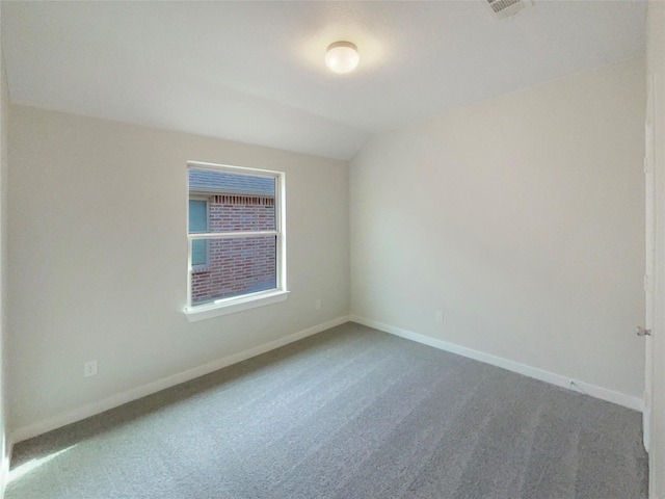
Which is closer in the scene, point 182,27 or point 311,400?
point 182,27

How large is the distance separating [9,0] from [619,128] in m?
3.84

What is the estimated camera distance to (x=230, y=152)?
3.09 metres

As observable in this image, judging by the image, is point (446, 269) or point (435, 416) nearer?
point (435, 416)

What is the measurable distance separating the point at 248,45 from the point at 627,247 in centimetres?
306

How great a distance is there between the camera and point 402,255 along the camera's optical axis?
373 cm

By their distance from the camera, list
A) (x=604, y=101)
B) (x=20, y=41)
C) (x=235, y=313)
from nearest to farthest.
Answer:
(x=20, y=41)
(x=604, y=101)
(x=235, y=313)

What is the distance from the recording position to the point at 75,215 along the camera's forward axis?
2232 mm

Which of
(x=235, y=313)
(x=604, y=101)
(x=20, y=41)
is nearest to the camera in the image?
(x=20, y=41)

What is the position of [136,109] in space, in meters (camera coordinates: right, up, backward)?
(-1.51, 1.08, -2.37)

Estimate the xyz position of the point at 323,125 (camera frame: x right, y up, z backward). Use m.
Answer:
(-0.10, 1.36, -3.36)

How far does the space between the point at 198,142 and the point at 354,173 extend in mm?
2057

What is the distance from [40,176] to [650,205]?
3789 millimetres

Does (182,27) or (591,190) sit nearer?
(182,27)

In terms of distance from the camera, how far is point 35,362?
6.89 ft

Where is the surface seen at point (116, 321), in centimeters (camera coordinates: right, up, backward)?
(-171, -57, -244)

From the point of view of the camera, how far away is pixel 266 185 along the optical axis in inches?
140

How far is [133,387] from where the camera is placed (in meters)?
2.52

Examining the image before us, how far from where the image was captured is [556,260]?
2.63m

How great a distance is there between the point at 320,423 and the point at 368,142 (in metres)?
3.23

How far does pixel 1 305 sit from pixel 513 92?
3.96 meters

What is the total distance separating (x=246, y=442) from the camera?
201cm

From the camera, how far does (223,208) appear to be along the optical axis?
3193mm
